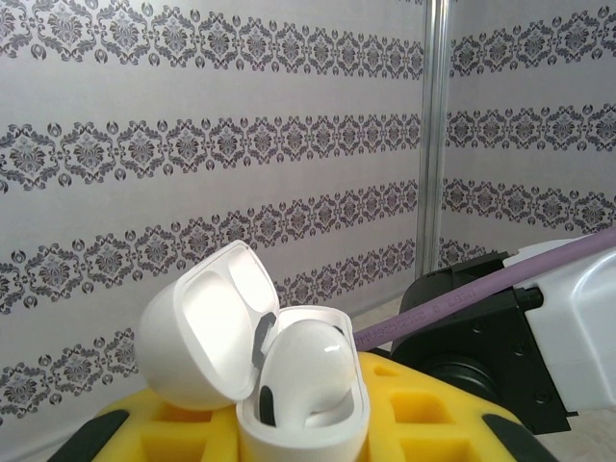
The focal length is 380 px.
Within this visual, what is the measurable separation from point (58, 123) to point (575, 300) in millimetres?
489

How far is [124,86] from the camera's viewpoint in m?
0.45

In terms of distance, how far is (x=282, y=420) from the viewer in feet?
0.19

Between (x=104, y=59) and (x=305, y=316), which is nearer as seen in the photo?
(x=305, y=316)

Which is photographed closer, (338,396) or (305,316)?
(338,396)

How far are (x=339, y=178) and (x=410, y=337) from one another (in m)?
0.55

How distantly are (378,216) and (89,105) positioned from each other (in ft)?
1.75

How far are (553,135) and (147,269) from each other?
670mm

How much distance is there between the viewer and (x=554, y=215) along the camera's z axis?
0.65 metres

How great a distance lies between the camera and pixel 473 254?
785 millimetres

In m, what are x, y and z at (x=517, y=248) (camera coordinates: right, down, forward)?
(0.407, 0.028, 0.709)

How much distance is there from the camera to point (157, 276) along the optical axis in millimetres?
519

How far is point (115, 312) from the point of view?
19.42 inches

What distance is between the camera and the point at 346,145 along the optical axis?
2.225 ft

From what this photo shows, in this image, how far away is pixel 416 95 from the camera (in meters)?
0.76

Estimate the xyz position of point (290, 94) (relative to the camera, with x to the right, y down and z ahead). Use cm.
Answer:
(-1.8, -21.7, 58.8)

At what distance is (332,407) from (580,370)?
129mm

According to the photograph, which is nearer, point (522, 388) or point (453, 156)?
point (522, 388)

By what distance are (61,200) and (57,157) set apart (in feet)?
0.16

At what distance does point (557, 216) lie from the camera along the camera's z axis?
64.2 cm

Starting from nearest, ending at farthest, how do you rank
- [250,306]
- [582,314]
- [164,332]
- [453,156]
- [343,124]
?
[164,332] → [250,306] → [582,314] → [343,124] → [453,156]

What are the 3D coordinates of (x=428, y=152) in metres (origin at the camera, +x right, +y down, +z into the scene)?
(0.268, -0.172, 0.794)

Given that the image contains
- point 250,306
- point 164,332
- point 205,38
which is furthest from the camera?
point 205,38
